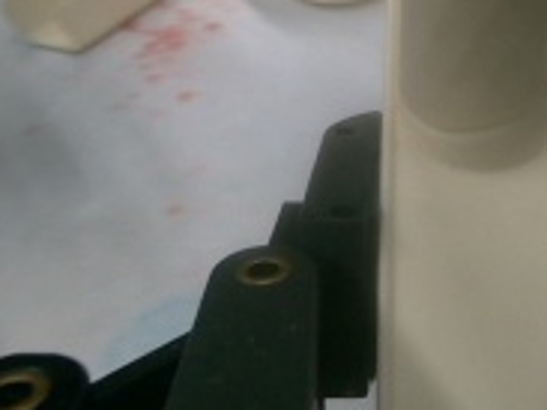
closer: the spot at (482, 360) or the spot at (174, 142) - The spot at (482, 360)
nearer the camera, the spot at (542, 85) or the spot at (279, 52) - The spot at (542, 85)
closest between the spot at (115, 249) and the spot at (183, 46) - The spot at (115, 249)
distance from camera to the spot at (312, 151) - 20.1 cm
